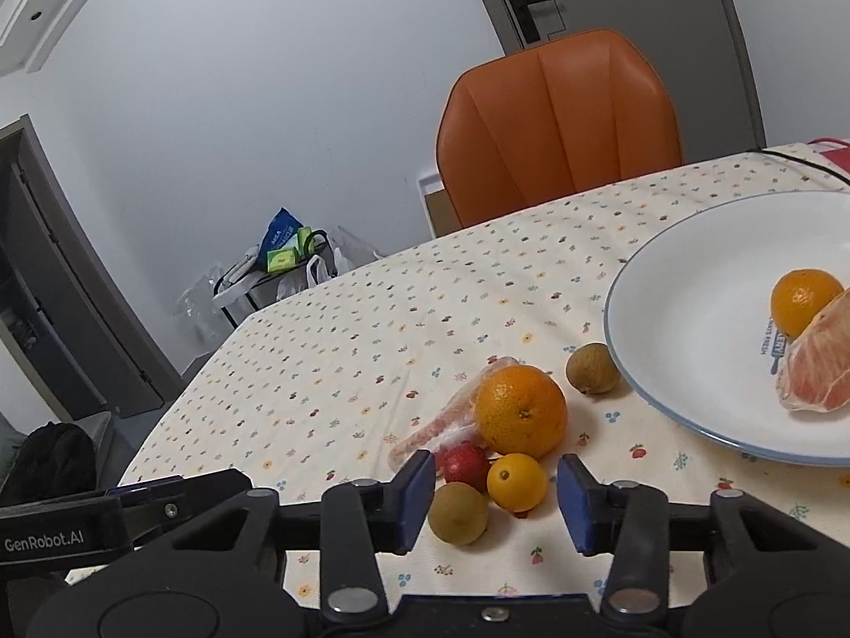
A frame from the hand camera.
How much jaw opening does the small orange at [518, 481] require (millimetres)? Use a full sentence. Answer: The small orange at [518, 481] has a width of 26 millimetres.
Tell me the distance from the camera to the plate at [687, 308]. Use millimetres. Use a full sentence. Answer: In this image, the depth of the plate at [687, 308] is roughly 250 millimetres.
Guess how far the small orange at [518, 481] is from the lens. Use millimetres. Use a full sentence. Answer: The range from the camera to the small orange at [518, 481] is 191 millimetres.
